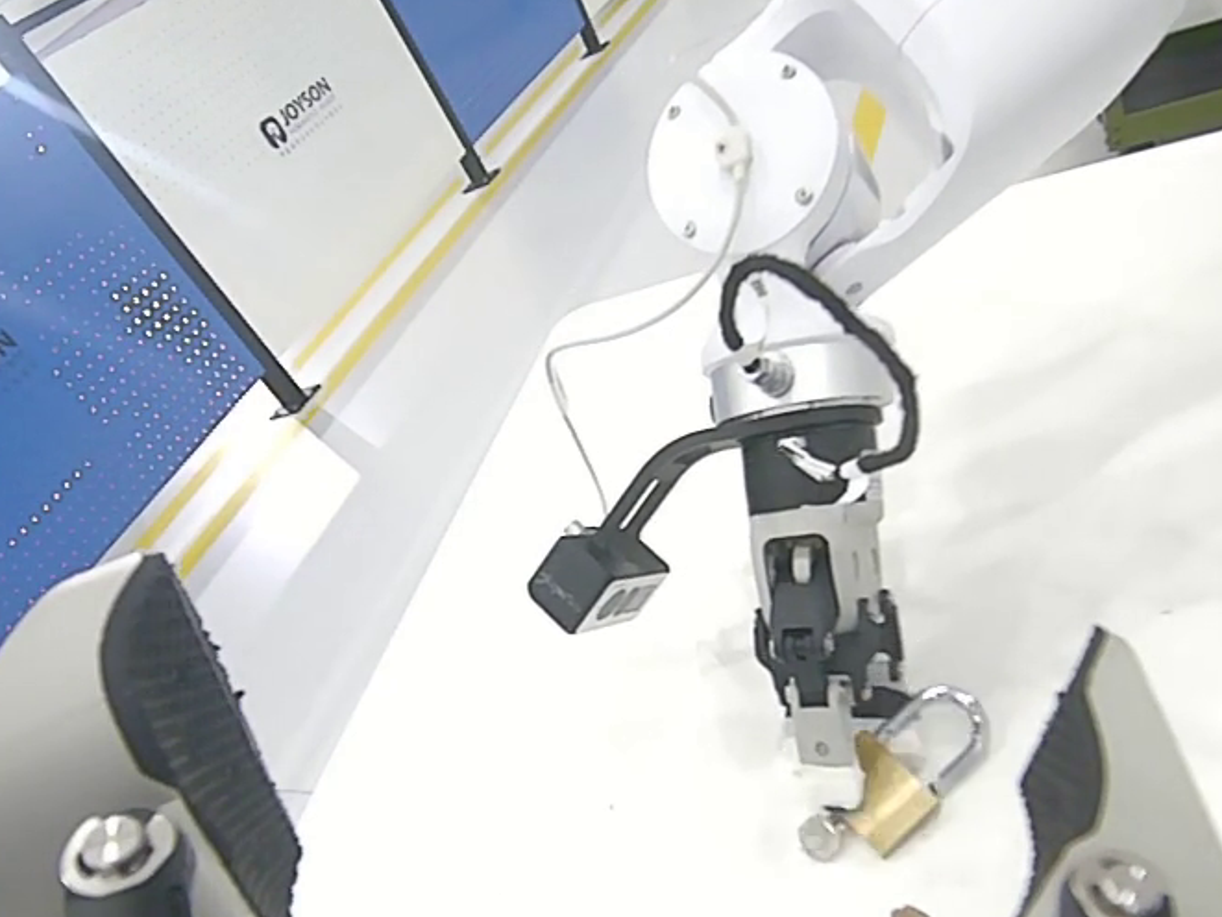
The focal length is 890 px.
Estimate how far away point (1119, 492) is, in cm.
42.8
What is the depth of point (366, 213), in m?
2.99
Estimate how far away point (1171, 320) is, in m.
0.49
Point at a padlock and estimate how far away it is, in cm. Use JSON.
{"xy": [901, 803], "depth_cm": 35.3}
